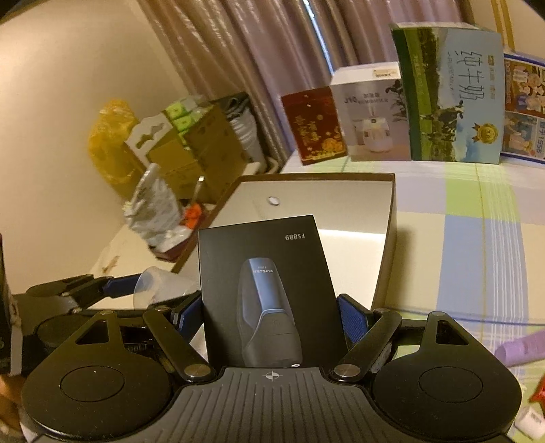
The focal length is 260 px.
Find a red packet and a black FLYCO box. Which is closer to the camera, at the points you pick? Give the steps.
Red packet: at (311, 111), depth ≈ 46.0 cm
Black FLYCO box: at (271, 312), depth ≈ 11.6 cm
Depths: 11.6 < 46.0
Closer to the camera: black FLYCO box
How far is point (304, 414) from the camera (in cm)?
4.3
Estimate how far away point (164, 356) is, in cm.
6.3
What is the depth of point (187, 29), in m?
1.145
